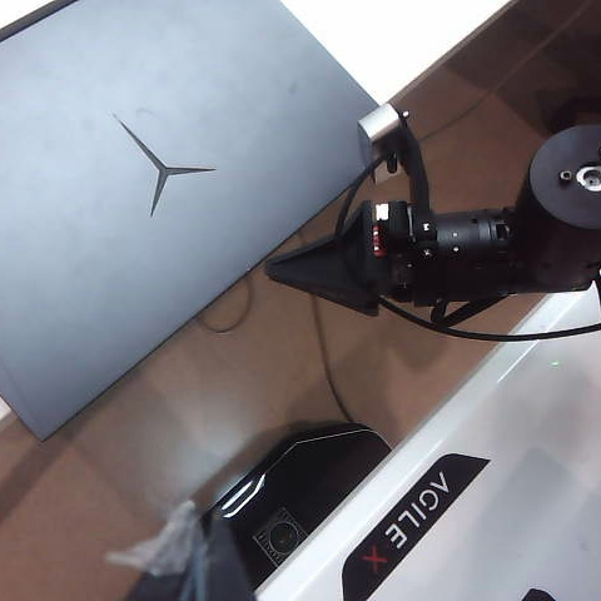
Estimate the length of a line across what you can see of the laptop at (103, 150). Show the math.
Real size ≈ 24.9 cm
Opposite edges: (9, 37), (220, 292)
Size in the image = sqrt((220 - 9)^2 + (292 - 37)^2) = 331 px
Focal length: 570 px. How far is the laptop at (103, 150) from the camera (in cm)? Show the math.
Distance from the camera = focal length * real size / size in the image = 570 * 24.9 / 331 = 42.9 cm
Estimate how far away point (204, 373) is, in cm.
117.1
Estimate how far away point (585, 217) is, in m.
0.278
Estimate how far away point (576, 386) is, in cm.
45.3
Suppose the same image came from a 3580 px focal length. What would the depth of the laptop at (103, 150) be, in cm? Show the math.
Distance from the camera = focal length * real size / size in the image = 3580 * 24.9 / 331 = 269.3 cm
